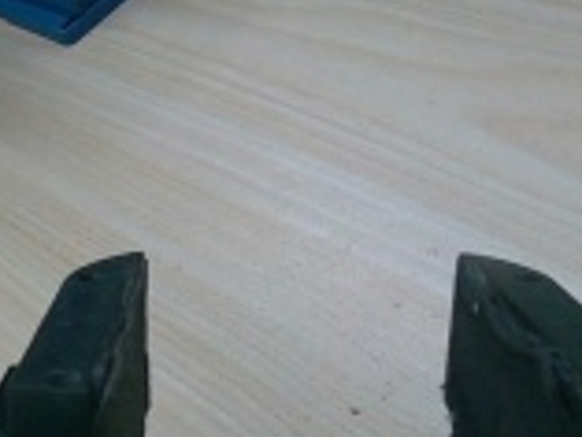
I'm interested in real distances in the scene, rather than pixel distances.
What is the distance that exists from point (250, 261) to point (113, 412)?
128 mm

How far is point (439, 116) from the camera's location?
0.22 metres

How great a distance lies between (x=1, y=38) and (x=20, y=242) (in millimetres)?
104

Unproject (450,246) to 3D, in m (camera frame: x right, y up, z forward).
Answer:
(0.037, -0.007, 0.192)

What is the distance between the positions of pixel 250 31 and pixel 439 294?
0.12 metres

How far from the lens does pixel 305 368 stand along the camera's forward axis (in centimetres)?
17.7

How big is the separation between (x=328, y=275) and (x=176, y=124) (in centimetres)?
7.5

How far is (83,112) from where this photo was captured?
0.824ft

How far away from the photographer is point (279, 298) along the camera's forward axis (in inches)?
7.52

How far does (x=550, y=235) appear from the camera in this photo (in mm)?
188

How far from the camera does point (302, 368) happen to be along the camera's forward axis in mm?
178

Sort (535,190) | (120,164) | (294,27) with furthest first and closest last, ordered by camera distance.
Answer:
(294,27)
(120,164)
(535,190)

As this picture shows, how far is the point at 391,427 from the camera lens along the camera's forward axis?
165mm

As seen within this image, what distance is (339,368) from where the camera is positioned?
17.6 cm

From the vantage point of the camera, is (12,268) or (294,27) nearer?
(12,268)

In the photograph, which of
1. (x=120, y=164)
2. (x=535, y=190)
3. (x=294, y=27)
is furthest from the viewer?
(x=294, y=27)

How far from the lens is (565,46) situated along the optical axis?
0.23 m

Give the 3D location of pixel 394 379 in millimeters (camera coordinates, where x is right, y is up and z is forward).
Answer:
(22, -34, 172)

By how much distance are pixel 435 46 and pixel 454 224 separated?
6.6 cm

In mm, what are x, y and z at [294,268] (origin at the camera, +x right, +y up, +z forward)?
(1, -12, 196)

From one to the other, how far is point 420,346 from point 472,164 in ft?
0.18
